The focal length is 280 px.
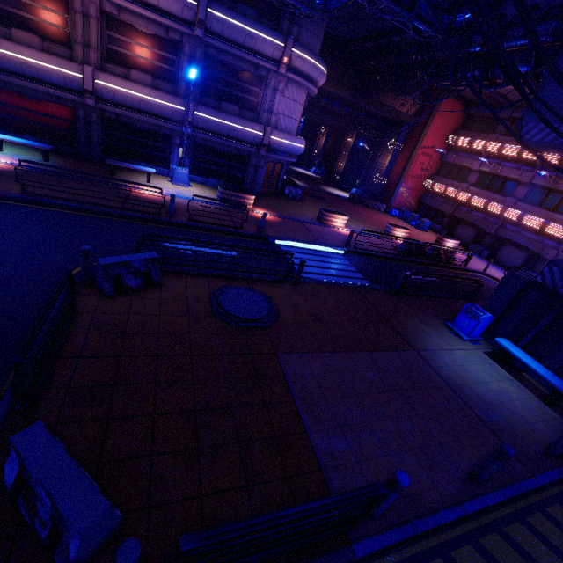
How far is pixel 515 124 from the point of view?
1000 inches

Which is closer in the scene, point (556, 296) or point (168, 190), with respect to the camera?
point (556, 296)

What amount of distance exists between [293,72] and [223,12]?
4.75 meters

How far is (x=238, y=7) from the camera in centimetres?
1530

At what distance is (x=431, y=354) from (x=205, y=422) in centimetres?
758

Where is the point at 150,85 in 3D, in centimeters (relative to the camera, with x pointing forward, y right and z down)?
(1594, -740, -1108)

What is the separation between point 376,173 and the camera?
34000mm

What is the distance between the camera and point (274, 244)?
14.4 meters

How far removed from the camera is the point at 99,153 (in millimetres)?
16766

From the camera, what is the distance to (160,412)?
16.5 ft

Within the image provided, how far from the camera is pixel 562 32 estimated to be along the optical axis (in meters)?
11.3

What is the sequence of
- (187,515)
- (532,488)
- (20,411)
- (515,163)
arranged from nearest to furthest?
1. (187,515)
2. (20,411)
3. (532,488)
4. (515,163)

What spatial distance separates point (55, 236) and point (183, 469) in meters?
8.79

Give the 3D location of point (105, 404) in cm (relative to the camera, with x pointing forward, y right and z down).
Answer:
(486, -305, 212)

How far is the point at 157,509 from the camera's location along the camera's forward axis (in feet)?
12.6

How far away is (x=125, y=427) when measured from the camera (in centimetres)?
464

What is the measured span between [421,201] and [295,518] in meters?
36.4

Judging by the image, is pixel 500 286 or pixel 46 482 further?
pixel 500 286

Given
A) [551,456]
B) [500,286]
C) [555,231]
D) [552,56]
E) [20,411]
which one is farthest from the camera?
[555,231]

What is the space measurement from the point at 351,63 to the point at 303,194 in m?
12.2

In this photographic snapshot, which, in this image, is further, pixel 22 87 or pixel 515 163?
pixel 515 163

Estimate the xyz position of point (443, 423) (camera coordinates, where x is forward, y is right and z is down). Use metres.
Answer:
(6.79, 3.92, 3.43)

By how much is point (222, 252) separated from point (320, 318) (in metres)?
5.20
